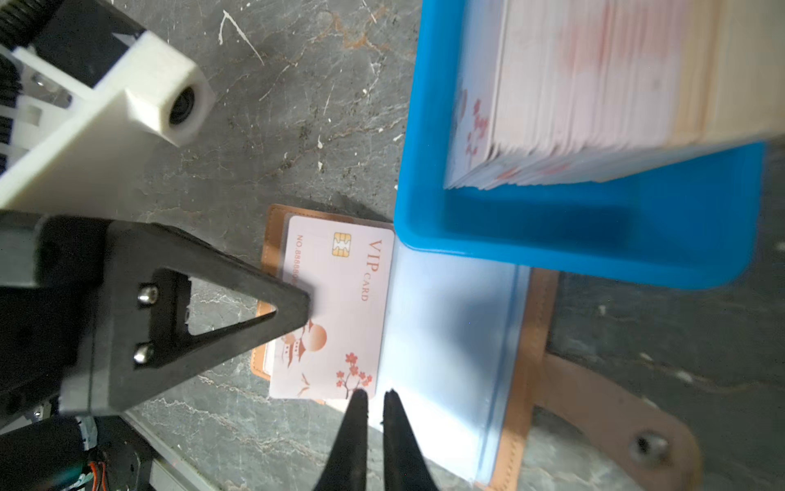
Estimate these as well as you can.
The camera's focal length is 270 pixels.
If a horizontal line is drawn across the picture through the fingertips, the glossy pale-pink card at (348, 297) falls above it.
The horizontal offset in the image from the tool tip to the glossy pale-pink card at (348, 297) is 1.7 centimeters to the left.
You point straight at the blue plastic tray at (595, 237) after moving 8.9 centimeters to the right and 4.0 centimeters up.
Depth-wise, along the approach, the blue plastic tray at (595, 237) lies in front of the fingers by 4.2 centimeters.
